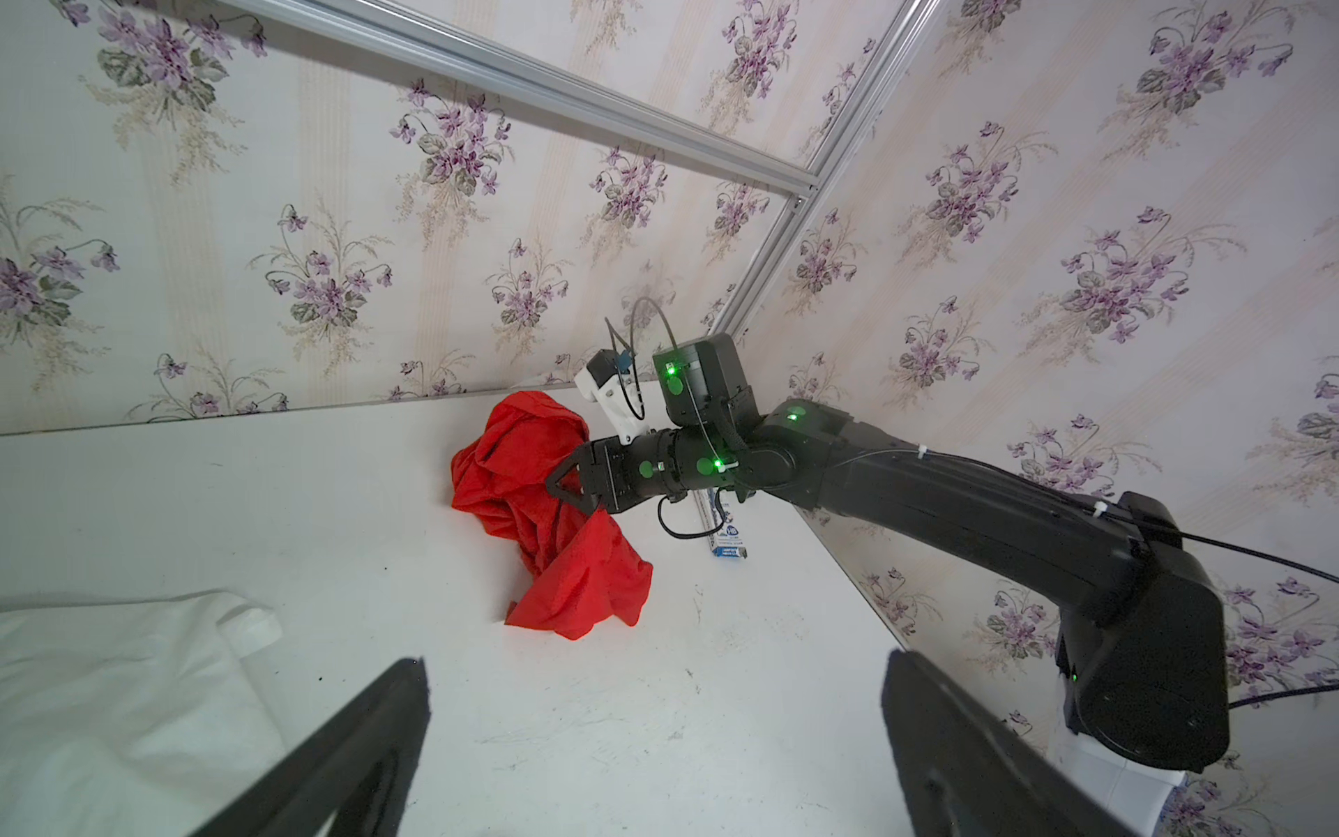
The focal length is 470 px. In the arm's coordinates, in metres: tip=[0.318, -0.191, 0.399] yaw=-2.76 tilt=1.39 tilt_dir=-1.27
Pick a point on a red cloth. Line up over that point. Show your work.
Red cloth: at (593, 577)
Spot straight below the gripper: below the picture
Error right in the picture ≈ 0.066 m
Error up in the picture ≈ 0.226 m
Picture right, in the arm's axes = (cos(yaw), sin(yaw)) = (cos(-2.76), sin(-2.76)) = (-0.928, -0.372)
Picture up, in the arm's axes = (-sin(yaw), cos(yaw)) = (0.372, -0.928)
Move = error right · picture right + error up · picture up = 0.066 · (-0.928, -0.372) + 0.226 · (0.372, -0.928) = (0.023, -0.234) m
Goal = tip + move = (0.318, -0.191) + (0.023, -0.234) = (0.341, -0.425) m
Length of the move = √(0.023² + (-0.234)²) = 0.235 m
Lined up before the move (within 0.02 m)? 0.235 ≥ 0.02, so no
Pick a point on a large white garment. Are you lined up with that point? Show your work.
Large white garment: at (137, 725)
Spot straight below the gripper: below the picture
Error right in the picture ≈ -0.200 m
Error up in the picture ≈ 0.075 m
Picture right, in the arm's axes = (cos(yaw), sin(yaw)) = (cos(-2.76), sin(-2.76)) = (-0.928, -0.372)
Picture up, in the arm's axes = (-sin(yaw), cos(yaw)) = (0.372, -0.928)
Move = error right · picture right + error up · picture up = -0.200 · (-0.928, -0.372) + 0.075 · (0.372, -0.928) = (0.214, 0.005) m
Goal = tip + move = (0.318, -0.191) + (0.214, 0.005) = (0.532, -0.186) m
Length of the move = √(0.214² + 0.005²) = 0.214 m
Lined up (within 0.02 m)? 0.214 ≥ 0.02, so no
